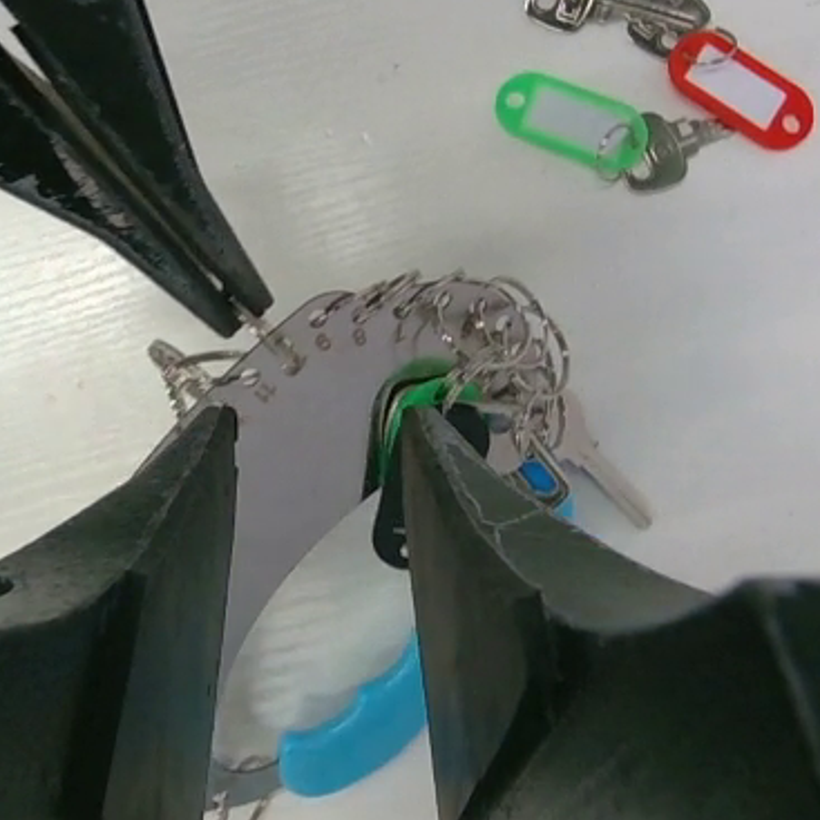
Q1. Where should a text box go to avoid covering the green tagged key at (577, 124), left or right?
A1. left

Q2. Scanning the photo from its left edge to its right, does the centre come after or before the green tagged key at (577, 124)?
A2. before

